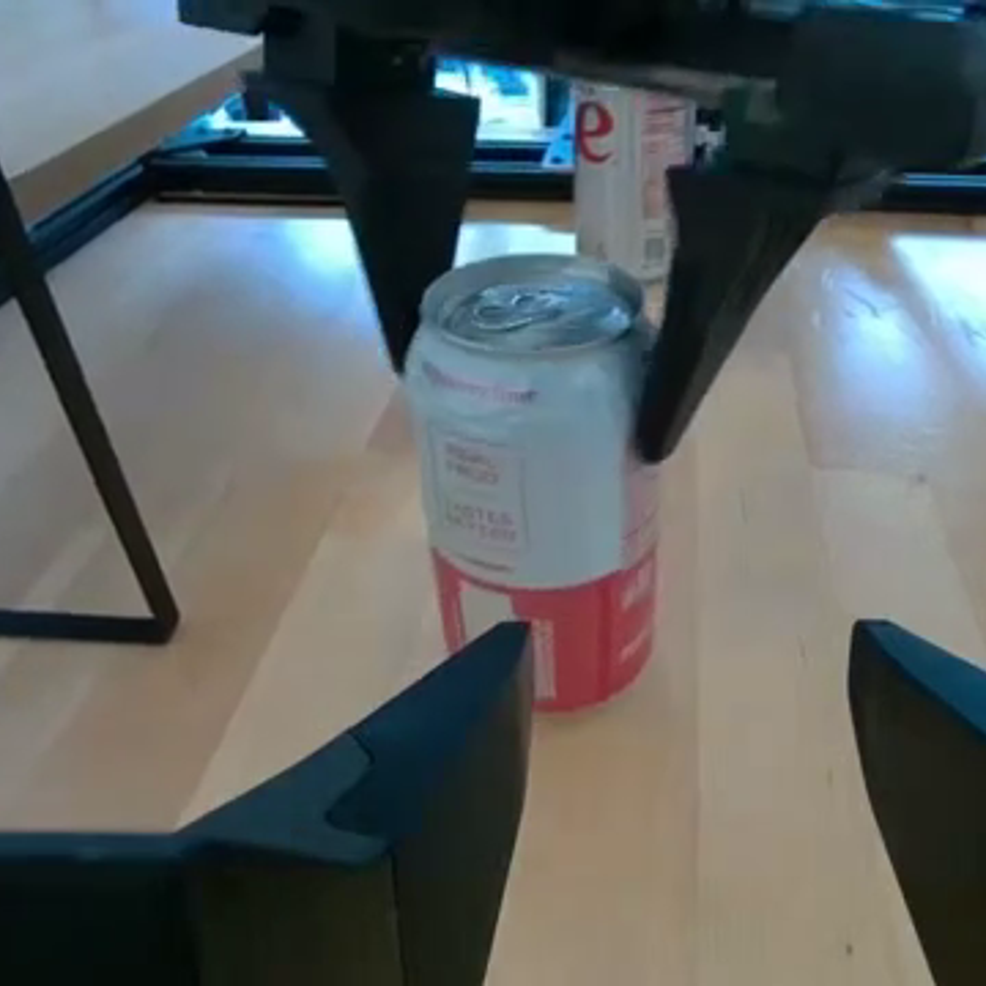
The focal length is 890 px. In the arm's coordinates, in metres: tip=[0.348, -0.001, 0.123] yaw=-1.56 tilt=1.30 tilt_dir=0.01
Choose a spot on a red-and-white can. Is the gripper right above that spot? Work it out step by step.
Red-and-white can: pixel (529, 480)
Where the gripper would land: below the image
Offset right in the image ≈ -0.027 m
Offset up in the image ≈ 0.088 m
Image right, in the arm's axes = (cos(yaw), sin(yaw)) = (cos(-1.56), sin(-1.56)) = (0.011, -1.000)
Image up, in the arm's axes = (-sin(yaw), cos(yaw)) = (1.000, 0.011)
Move = offset right × image right + offset up × image up = -0.027 × (0.011, -1.000) + 0.088 × (1.000, 0.011) = (0.088, 0.028) m
New position = tip + move = (0.348, -0.001) + (0.088, 0.028) = (0.436, 0.027) m
Distance to move = √(0.088² + 0.028²) = 0.092 m
Lined up (within 0.02 m)? 0.092 ≥ 0.02, so no
